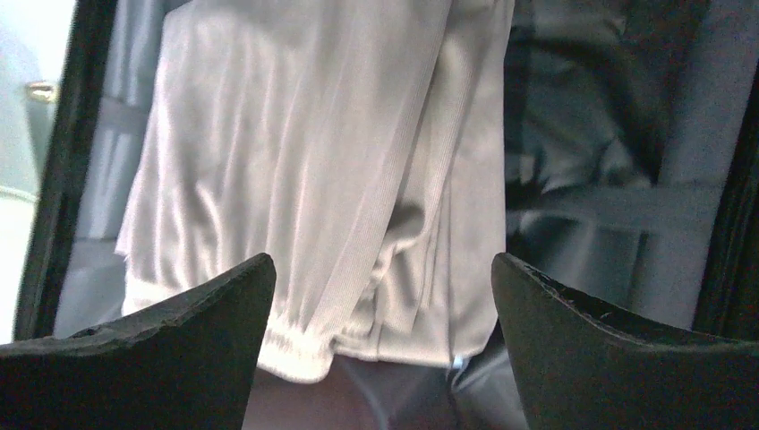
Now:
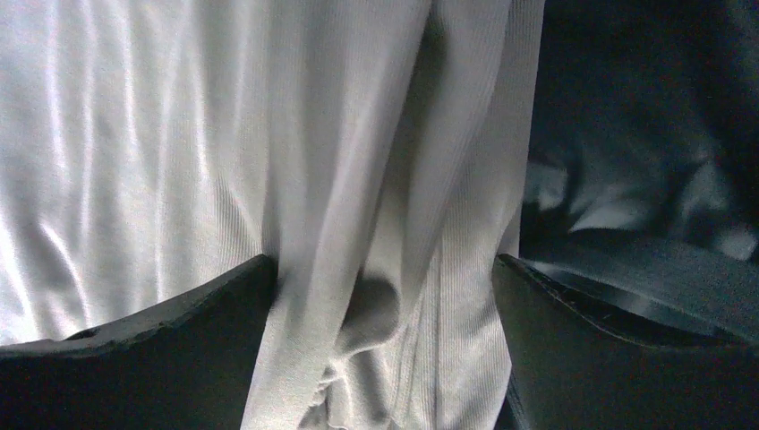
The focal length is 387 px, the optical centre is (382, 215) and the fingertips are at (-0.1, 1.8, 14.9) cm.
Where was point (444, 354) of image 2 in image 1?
[454, 260]
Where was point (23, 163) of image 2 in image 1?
[193, 146]
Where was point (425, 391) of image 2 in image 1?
[442, 285]
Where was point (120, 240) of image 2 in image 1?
[246, 193]
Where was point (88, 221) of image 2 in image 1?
[227, 182]
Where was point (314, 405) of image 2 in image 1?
[366, 298]
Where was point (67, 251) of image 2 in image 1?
[211, 201]
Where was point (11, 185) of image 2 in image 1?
[184, 159]
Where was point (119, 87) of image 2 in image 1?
[260, 99]
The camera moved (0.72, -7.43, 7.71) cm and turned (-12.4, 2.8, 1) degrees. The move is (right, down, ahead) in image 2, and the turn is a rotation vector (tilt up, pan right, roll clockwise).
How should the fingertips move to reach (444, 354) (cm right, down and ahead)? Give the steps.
Match in image 1: (454, 260)
Lens distortion: small
Without the rotation = (454, 260) rotated by (12.4, -2.8, -1) degrees = (434, 175)
Shift in y = 175 - 354 = -179 px
Pixels from centre = 175 - 215 = -40 px
Depth = (focal length × move down - pixels from centre × move ahead) / shift = (387 × (-7.43) - (-40) × 7.71) / (-179) = (-2875.41 - (-308.4)) / (-179) = -2567.01 / (-179) = 14.3 cm
Right of the camera = (x - centre x) × depth / focal length = (444 - 382) × 14.3 / 387 = 2.3 cm
Down from the camera = (y - centre y) × depth / focal length = (354 - 215) × 14.3 / 387 = 5.1 cm
From the fingertips = (right, down, depth) - fingertips = (2.3, 5.1, 14.3) - (-0.1, 1.8, 14.9) = (2.4, 3.3, -0.6) cm
If I closed now, would that point be between the fingertips? maybe
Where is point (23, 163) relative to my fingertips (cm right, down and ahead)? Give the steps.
Match in image 1: (193, 146)
Lens distortion: small
Without the rotation = (193, 146) rotated by (12.4, -2.8, -1) degrees = (153, 55)
Shift in x = 153 - 23 = 130 px
Pixels from centre = 153 - 382 = -229 px
Depth = (focal length × move right - pixels from centre × move ahead) / shift = (387 × 0.72 - (-229) × 7.71) / 130 = (278.64 - (-1765.59)) / 130 = 2044.23 / 130 = 15.7 cm
Right of the camera ≈ -14.8 cm
Down from the camera ≈ -2.2 cm
From the fingertips = (right, down, depth) - fingertips = (-14.8, -2.2, 15.7) - (-0.1, 1.8, 14.9) = (-14.7, -4.0, 0.8) cm
If I closed now, would that point be between the fingertips? no
